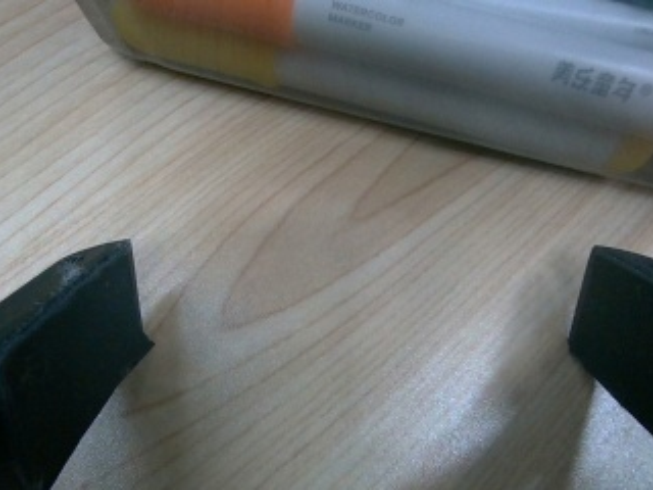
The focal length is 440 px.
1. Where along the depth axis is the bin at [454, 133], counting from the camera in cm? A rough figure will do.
12
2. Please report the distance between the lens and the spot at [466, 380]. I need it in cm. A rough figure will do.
10
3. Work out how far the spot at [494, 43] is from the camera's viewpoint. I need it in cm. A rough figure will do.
9
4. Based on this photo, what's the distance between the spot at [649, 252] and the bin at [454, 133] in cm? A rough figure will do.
6
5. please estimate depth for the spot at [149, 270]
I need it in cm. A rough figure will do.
10
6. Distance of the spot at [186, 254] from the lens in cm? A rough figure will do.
11
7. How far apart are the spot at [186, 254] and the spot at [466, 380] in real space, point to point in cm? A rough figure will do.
7
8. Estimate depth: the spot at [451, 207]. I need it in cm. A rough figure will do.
11
